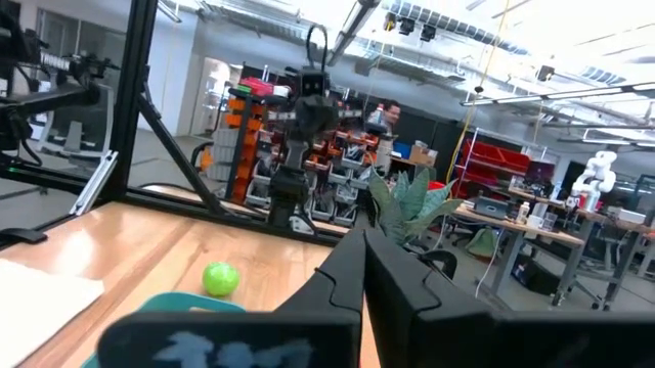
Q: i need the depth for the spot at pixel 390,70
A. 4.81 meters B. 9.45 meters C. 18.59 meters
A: A.
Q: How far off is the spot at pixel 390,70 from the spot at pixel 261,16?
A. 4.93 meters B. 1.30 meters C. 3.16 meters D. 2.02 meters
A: D.
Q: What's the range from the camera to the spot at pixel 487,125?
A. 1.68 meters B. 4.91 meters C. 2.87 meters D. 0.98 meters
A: B.
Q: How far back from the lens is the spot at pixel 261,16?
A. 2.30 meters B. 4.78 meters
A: B.
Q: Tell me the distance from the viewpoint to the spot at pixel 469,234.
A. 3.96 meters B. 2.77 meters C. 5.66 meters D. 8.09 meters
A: A.
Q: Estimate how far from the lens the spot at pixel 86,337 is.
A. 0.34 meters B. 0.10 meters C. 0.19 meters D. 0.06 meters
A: A.
